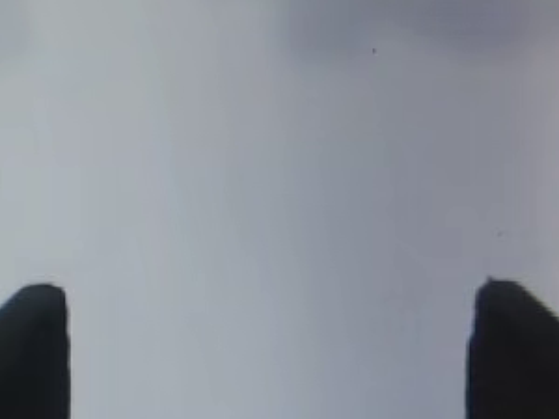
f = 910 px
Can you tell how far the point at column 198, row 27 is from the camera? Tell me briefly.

About 26.9 cm from the camera.

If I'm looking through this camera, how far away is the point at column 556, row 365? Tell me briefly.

Depth: 9.7 cm.

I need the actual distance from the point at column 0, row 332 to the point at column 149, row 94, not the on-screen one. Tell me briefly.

About 17.3 cm apart.

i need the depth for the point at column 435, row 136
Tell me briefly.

Around 28.4 cm.

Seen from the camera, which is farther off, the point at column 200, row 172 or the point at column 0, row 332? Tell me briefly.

I'd go with the point at column 200, row 172.

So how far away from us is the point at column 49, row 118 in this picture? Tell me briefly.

Its depth is about 26.7 cm.

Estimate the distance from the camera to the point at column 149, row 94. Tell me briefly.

Roughly 27.0 cm from the viewpoint.

